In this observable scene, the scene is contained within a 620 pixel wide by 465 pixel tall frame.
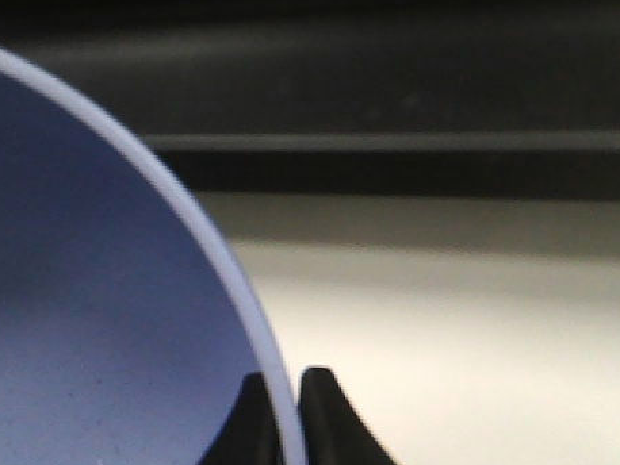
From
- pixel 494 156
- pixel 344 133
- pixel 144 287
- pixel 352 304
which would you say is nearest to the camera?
pixel 144 287

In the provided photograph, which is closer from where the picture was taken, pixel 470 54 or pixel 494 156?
pixel 494 156

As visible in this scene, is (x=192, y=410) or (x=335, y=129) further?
(x=335, y=129)

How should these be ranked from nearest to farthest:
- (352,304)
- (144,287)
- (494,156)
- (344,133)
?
(144,287), (494,156), (344,133), (352,304)

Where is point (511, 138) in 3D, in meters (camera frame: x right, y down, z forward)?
(0.082, -0.038, 0.274)

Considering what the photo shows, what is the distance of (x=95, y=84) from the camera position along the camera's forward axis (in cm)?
36.4

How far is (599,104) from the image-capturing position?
11.12 inches

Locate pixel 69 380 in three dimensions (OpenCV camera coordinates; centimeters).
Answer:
(-5.2, 3.2, 14.2)

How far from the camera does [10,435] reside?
0.144m

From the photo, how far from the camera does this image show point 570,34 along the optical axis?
0.991ft

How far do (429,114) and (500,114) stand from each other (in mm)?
31

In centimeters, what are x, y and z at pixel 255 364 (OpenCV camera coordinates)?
(-1.0, 2.5, 12.6)

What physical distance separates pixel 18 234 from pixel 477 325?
0.253m

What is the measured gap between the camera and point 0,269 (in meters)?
0.140

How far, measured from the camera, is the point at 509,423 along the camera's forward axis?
1.097ft

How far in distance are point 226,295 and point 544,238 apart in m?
0.242

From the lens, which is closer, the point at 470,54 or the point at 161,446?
the point at 161,446

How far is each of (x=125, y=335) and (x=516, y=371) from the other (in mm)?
246

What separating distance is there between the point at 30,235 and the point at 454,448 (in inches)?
10.53

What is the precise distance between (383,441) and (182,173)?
17.5 centimetres

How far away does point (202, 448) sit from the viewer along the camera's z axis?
0.135 metres

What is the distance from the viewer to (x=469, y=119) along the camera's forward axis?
0.300 metres

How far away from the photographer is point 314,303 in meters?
0.362
